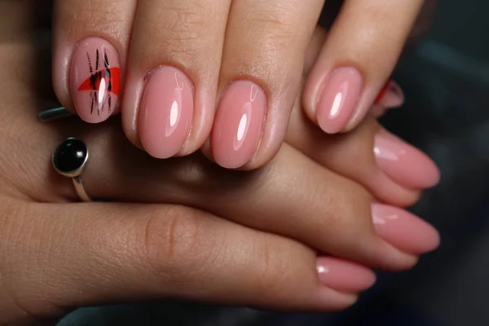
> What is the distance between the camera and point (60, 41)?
The camera is 13.9 cm from point (60, 41).
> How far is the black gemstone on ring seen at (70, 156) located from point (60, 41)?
About 2.1 cm.
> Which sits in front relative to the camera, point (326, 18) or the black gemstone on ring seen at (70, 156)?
The black gemstone on ring seen at (70, 156) is closer to the camera.
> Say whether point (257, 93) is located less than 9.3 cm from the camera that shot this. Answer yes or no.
No
